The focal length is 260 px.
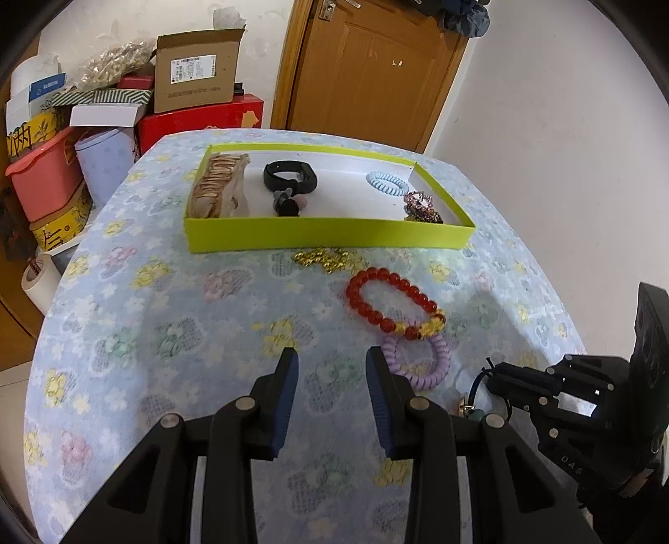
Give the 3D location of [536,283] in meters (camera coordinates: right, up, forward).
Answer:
(0.282, 0.005, 0.270)

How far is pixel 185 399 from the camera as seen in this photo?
116 millimetres

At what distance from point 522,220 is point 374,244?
1221 mm

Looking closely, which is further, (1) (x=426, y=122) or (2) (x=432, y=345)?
(1) (x=426, y=122)

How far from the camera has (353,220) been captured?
7.68 inches

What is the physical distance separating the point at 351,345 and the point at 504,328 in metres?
0.158

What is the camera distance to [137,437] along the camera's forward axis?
9.2cm

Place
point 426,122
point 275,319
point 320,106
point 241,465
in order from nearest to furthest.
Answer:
point 241,465 → point 275,319 → point 320,106 → point 426,122

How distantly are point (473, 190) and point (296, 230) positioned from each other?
0.399 metres

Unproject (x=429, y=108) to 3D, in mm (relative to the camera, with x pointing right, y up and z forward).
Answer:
(524, 952, 1053)

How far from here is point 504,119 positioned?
2.813 ft

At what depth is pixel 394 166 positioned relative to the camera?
0.324 metres

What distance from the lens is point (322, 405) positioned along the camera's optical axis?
134 millimetres

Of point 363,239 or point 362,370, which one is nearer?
point 362,370

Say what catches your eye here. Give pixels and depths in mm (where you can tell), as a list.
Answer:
- red bead bracelet (392,301)
- lime-green tray (330,238): 206 mm
- purple coil hair tie (418,362)
- wooden door (372,71): 777 mm
- blue coil tie (387,182)
- gold chain (324,257)

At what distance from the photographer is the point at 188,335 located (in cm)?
14.0

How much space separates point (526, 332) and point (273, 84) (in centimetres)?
102.7

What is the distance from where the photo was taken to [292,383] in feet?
0.328
